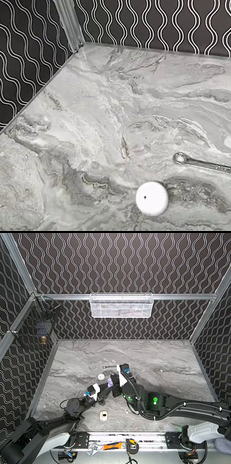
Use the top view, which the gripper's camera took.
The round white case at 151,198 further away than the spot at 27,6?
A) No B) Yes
A) No
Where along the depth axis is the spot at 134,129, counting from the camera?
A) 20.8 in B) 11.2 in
A) 20.8 in
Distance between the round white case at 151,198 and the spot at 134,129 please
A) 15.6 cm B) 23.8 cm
A) 15.6 cm
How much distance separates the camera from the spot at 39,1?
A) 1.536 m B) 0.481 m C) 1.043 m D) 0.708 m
D) 0.708 m
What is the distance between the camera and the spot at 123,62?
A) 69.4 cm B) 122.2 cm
A) 69.4 cm
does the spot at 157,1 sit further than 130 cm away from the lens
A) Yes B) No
B) No
